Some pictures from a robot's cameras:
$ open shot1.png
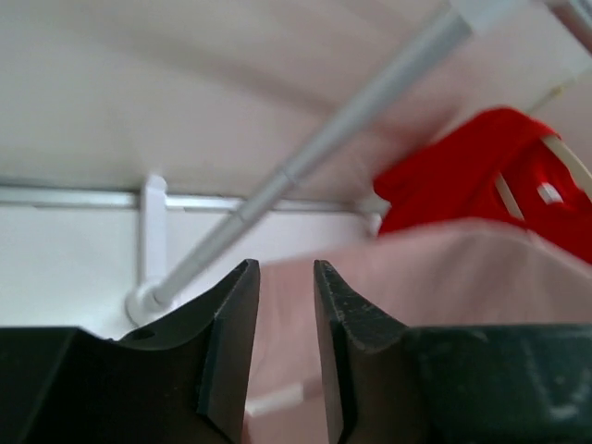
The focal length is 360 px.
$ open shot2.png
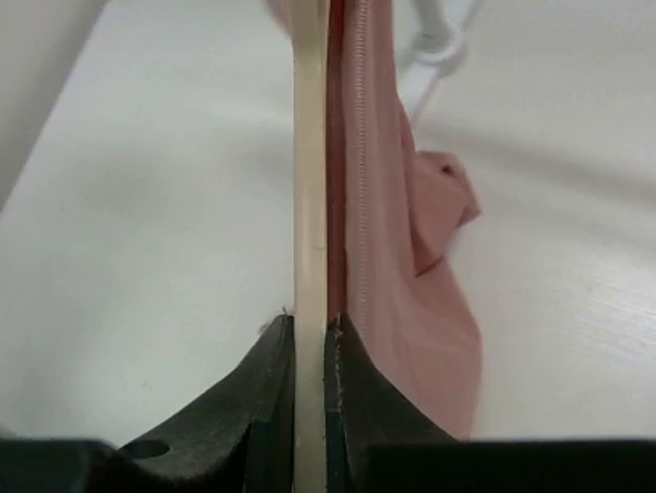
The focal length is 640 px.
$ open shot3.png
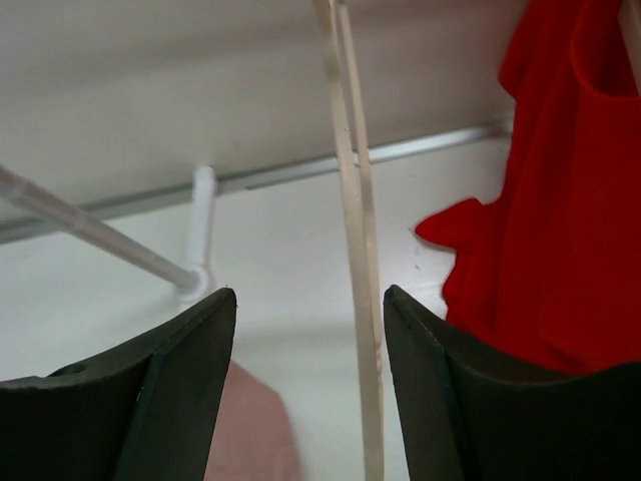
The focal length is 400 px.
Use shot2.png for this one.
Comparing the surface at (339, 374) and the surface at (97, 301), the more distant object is the surface at (97, 301).
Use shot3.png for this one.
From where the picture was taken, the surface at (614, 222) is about 26.0 centimeters away.
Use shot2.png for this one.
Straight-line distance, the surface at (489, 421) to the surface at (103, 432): 40.8 centimeters.
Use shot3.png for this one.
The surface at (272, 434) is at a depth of 49.1 centimeters.
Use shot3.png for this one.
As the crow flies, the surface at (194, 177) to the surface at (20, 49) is 26.4 centimeters.
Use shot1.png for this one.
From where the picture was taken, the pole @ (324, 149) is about 22.7 centimeters away.
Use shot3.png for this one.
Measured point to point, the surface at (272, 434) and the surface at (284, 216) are 29.8 centimeters apart.
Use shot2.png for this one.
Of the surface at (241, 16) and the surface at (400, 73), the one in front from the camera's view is the surface at (400, 73).
